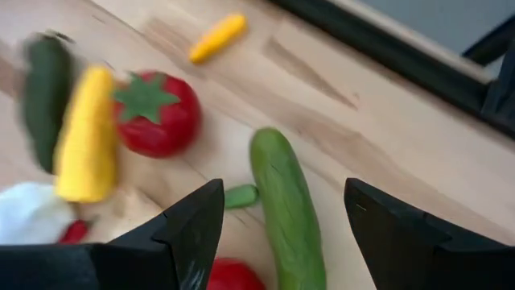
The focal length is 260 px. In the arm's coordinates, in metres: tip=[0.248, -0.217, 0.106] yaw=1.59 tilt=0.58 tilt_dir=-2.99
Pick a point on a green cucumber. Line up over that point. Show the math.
Green cucumber: pixel (286, 200)
Going straight down, the gripper lands at: (285, 197)
Gap right in the image ≈ 0.001 m
Gap up in the image ≈ -0.003 m
Image right, in the arm's axes = (cos(yaw), sin(yaw)) = (cos(1.59), sin(1.59)) = (-0.019, 1.000)
Image up, in the arm's axes = (-sin(yaw), cos(yaw)) = (-1.000, -0.019)
Move = gap right · image right + gap up · image up = 0.001 · (-0.019, 1.000) + (-0.003) · (-1.000, -0.019) = (0.003, 0.001) m
Target = tip + move = (0.248, -0.217) + (0.003, 0.001) = (0.251, -0.216) m
Distance to move = √(0.003² + 0.001²) = 0.003 m
Already lined up (within 0.02 m)? 0.003 < 0.02, so yes
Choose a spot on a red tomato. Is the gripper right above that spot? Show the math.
Red tomato: pixel (157, 121)
Going straight down, the gripper lands at: (285, 197)
Gap right in the image ≈ -0.086 m
Gap up in the image ≈ 0.051 m
Image right, in the arm's axes = (cos(yaw), sin(yaw)) = (cos(1.59), sin(1.59)) = (-0.019, 1.000)
Image up, in the arm's axes = (-sin(yaw), cos(yaw)) = (-1.000, -0.019)
Move = gap right · image right + gap up · image up = -0.086 · (-0.019, 1.000) + 0.051 · (-1.000, -0.019) = (-0.049, -0.087) m
Target = tip + move = (0.248, -0.217) + (-0.049, -0.087) = (0.199, -0.304) m
Distance to move = √((-0.049)² + (-0.087)²) = 0.100 m
Lined up (within 0.02 m)? 0.100 ≥ 0.02, so no
